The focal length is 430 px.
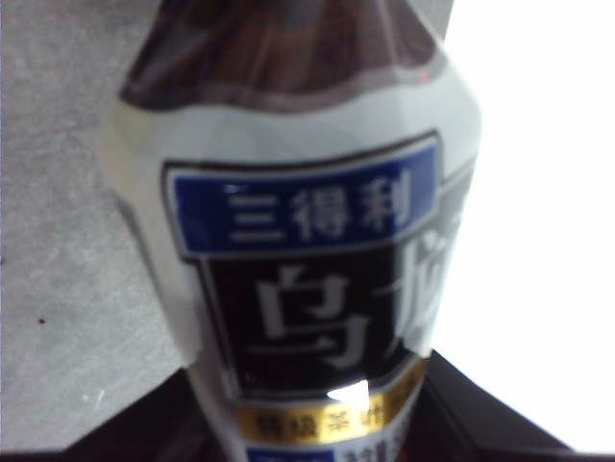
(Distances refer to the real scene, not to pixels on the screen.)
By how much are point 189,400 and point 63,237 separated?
4.54 inches

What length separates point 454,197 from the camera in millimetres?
320

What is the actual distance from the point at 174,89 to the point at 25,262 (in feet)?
0.31

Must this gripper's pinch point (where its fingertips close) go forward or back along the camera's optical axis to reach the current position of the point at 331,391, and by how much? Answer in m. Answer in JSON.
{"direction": "back", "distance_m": 0.050}

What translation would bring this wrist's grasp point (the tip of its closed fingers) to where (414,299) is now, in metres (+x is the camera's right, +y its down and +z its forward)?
(0.060, 0.013, 0.141)

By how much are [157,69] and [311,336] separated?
0.352 ft

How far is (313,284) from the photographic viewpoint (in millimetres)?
63

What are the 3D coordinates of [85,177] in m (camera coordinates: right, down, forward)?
(-0.085, -0.019, 0.161)

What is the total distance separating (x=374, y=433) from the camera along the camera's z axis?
0.262 ft

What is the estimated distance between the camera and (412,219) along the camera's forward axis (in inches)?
11.15

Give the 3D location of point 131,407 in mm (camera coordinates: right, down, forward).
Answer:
(-33, 32, 79)

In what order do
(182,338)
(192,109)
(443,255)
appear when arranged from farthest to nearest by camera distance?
1. (443,255)
2. (192,109)
3. (182,338)

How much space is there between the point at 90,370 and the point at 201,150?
6.08 inches

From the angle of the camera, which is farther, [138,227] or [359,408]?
[138,227]

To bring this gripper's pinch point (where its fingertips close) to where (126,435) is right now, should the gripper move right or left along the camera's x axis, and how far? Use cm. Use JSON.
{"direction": "left", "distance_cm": 3.2}

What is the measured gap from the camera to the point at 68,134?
15.2cm

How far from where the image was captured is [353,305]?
68 millimetres

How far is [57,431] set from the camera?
20.6 centimetres

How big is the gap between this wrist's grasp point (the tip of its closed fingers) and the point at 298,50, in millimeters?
82

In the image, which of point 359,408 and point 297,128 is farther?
point 297,128

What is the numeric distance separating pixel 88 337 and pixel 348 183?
0.17 meters

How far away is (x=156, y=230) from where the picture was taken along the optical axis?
4.35 inches

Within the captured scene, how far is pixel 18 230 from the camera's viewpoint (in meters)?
0.15

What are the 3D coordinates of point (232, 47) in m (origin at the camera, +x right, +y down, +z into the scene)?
(-0.023, -0.051, 0.122)

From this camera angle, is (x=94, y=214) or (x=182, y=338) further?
(x=94, y=214)

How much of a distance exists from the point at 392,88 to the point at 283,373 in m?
0.18

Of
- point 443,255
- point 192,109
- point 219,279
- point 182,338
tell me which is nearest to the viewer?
point 219,279
